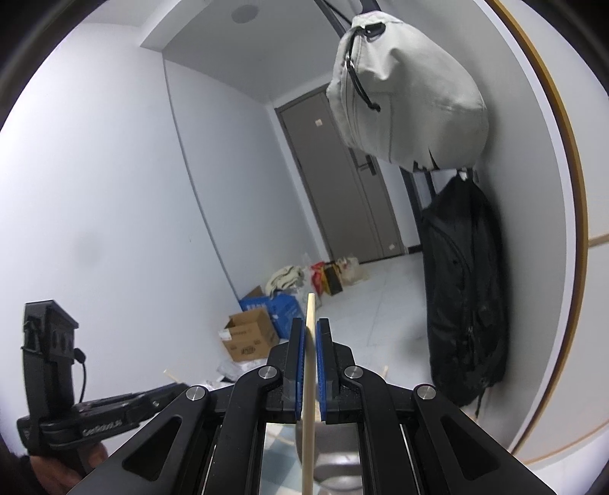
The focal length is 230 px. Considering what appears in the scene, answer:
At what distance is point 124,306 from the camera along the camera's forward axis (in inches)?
31.50

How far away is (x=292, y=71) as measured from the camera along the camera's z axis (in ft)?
6.661

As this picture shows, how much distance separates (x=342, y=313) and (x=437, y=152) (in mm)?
1489

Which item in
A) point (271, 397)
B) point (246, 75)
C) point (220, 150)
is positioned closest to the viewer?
point (271, 397)

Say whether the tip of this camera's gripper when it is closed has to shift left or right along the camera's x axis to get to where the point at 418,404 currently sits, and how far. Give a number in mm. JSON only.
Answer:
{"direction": "right", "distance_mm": 35}

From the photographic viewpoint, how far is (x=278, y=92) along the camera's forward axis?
2217mm

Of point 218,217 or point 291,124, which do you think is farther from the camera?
point 291,124

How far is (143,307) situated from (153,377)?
1.098 feet

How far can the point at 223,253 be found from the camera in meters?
1.436

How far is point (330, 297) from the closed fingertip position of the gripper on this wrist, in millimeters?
1878

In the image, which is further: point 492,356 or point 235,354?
point 235,354

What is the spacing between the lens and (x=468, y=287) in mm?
288

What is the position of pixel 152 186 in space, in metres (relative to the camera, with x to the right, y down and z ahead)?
(-0.858, -0.422, 1.017)

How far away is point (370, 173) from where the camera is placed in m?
2.210

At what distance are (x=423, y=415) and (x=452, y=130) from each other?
302mm

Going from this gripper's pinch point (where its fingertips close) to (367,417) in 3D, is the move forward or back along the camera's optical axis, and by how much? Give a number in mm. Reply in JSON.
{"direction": "back", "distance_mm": 69}

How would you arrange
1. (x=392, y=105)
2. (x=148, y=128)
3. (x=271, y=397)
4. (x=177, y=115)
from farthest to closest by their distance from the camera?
(x=177, y=115), (x=148, y=128), (x=392, y=105), (x=271, y=397)

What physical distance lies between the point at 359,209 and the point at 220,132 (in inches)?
61.78

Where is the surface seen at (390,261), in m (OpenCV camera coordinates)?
(0.829, -0.033, 2.329)

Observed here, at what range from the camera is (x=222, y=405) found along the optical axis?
6.5cm

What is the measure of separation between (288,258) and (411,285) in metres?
1.079

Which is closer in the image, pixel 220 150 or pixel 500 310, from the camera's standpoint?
pixel 500 310

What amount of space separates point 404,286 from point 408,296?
0.181m

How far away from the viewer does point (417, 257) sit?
2.143 metres

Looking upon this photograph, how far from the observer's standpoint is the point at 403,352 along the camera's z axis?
1.030 m

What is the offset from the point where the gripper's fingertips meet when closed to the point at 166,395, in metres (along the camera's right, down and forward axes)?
(-0.120, 0.072, 0.015)

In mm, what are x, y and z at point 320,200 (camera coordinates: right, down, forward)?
(115, -705, 2551)
